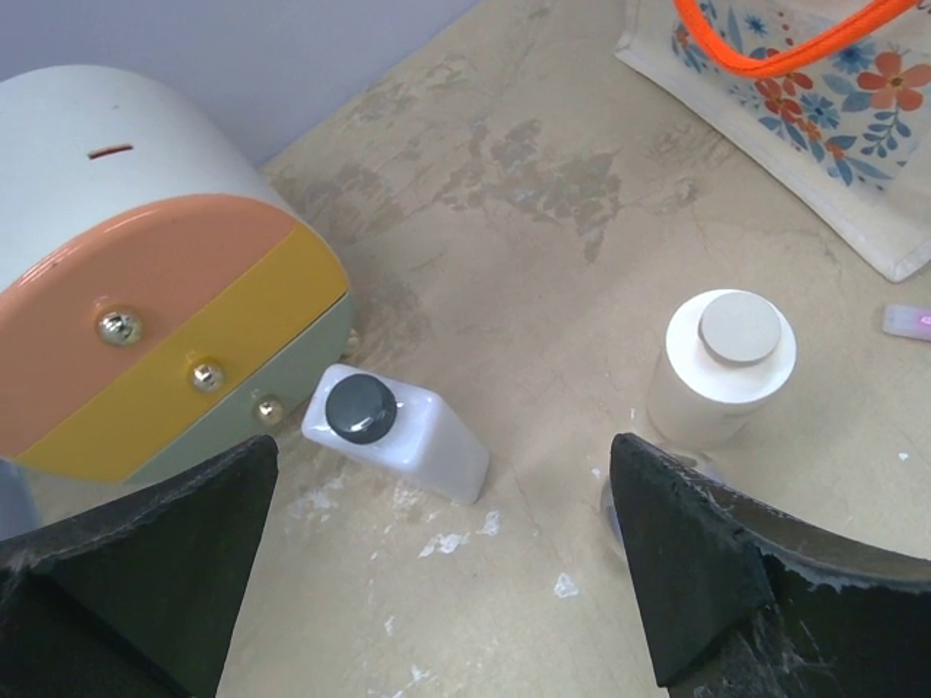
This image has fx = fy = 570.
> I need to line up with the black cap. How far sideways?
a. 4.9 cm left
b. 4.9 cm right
a. 4.9 cm left
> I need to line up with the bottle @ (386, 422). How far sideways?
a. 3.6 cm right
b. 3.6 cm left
b. 3.6 cm left
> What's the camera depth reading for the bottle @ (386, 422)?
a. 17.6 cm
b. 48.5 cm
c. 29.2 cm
c. 29.2 cm
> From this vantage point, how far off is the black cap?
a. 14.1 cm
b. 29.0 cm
b. 29.0 cm
